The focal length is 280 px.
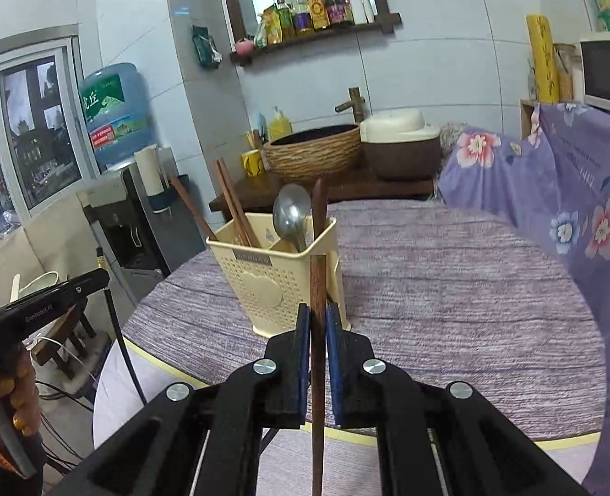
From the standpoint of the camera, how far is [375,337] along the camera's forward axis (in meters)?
0.332

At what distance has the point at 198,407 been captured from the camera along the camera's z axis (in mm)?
65

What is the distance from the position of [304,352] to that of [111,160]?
1.154m

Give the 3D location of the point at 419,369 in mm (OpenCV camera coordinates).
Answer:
(125, 135, 272)

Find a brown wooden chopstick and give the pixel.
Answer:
(318, 228)

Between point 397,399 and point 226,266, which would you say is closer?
point 397,399

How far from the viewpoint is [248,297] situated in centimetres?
34.3

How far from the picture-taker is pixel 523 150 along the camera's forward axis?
598mm

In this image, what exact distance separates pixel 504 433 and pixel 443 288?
358 millimetres

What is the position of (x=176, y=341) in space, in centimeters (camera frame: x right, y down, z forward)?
(-20.7, 15.0, 40.2)

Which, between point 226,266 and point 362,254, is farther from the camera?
point 362,254

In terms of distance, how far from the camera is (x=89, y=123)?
2.499ft

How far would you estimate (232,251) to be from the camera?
0.294 metres

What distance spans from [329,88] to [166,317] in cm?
109.6

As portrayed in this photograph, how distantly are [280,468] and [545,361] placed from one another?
0.302m

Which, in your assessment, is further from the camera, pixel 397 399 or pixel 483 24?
pixel 483 24

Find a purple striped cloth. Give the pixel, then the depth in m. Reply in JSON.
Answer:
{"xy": [454, 288], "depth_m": 0.359}

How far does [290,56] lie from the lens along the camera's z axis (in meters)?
1.048

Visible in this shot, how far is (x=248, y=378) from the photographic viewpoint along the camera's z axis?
0.073 metres
